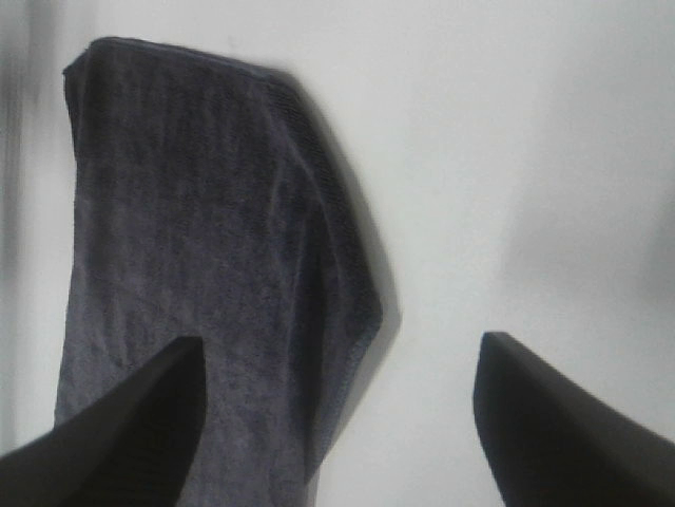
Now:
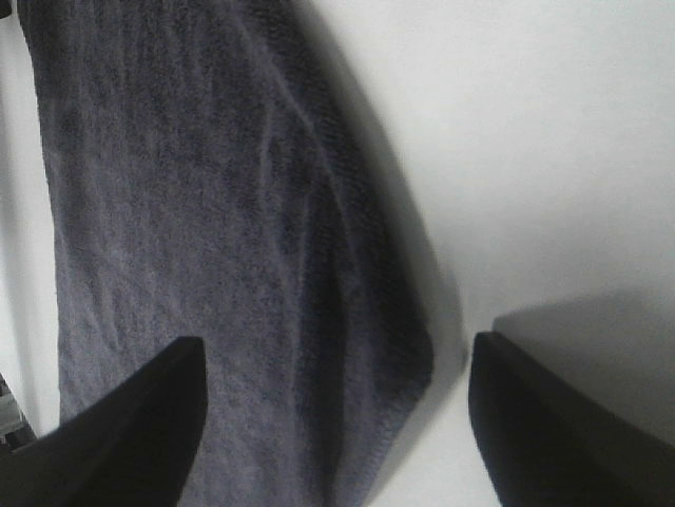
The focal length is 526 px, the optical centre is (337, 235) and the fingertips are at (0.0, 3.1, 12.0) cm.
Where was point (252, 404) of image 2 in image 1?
[249, 382]
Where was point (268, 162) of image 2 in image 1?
[277, 199]
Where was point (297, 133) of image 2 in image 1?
[301, 179]
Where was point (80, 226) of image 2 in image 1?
[101, 260]
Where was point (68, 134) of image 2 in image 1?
[101, 185]
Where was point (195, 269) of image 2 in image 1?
[209, 283]
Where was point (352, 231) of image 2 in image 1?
[335, 236]
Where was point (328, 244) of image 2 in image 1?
[317, 249]
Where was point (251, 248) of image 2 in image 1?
[258, 261]
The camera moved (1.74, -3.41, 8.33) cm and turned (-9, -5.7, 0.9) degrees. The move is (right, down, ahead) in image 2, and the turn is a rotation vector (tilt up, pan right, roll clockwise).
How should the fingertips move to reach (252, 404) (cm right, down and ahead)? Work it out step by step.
Match in image 1: (249, 382)
Lens distortion: small
Corrected for the turn = (249, 382) rotated by (9, 5.7, -0.9) degrees = (306, 296)
Parallax in y = 296 − 404 = -108 px
Pixels from centre = 296 − 235 = 61 px
Depth = (focal length × move down − pixels from centre × move ahead) / parallax = (526 × (-3.41) − 61 × 8.33) / (-108) = (-1793.66 − 508.13) / (-108) = -2301.79 / (-108) = 21.3 cm
Right of the camera = (x − centre x) × depth / focal length = (252 − 337) × 21.3 / 526 = -3.4 cm
Down from the camera = (y − centre y) × depth / focal length = (404 − 235) × 21.3 / 526 = 6.8 cm
From the fingertips = (right, down, depth) − fingertips = (-3.4, 6.8, 21.3) − (0.0, 3.1, 12.0) = (-3.4, 3.7, 9.3) cm
Between the fingers? no
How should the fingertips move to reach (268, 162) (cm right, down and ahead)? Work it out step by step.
Match in image 1: (277, 199)
Lens distortion: small
Corrected for the turn = (277, 199) rotated by (9, 5.7, -0.9) degrees = (328, 115)
Parallax in x = 328 − 268 = 60 px
Pixels from centre = 328 − 337 = -9 px
Depth = (focal length × move right − pixels from centre × move ahead) / parallax = (526 × 1.74 − (-9) × 8.33) / 60 = (915.24 − (-74.97)) / 60 = 990.21 / 60 = 16.5 cm
Right of the camera = (x − centre x) × depth / focal length = (268 − 337) × 16.5 / 526 = -2.2 cm
Down from the camera = (y − centre y) × depth / focal length = (162 − 235) × 16.5 / 526 = -2.3 cm
From the fingertips = (right, down, depth) − fingertips = (-2.2, -2.3, 16.5) − (0.0, 3.1, 12.0) = (-2.2, -5.4, 4.5) cm
Between the fingers? no
